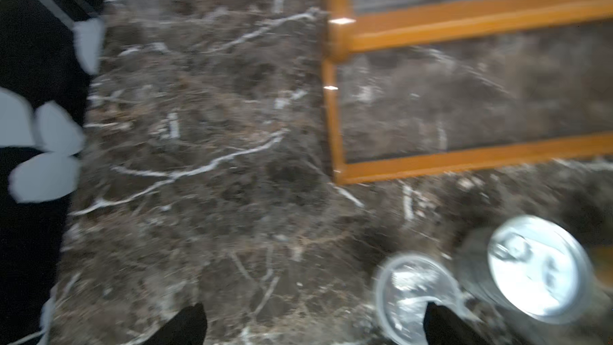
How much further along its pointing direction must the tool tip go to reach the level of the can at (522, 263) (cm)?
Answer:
~7.8 cm.
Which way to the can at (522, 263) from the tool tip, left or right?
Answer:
Right.
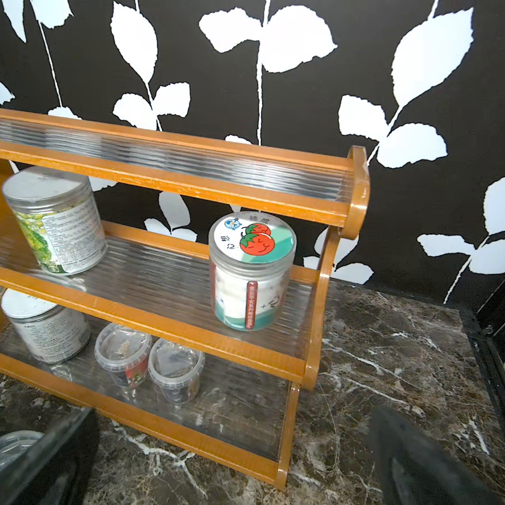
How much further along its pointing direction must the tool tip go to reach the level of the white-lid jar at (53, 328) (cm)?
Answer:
~23.1 cm.
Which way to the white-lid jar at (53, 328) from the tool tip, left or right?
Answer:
Left.
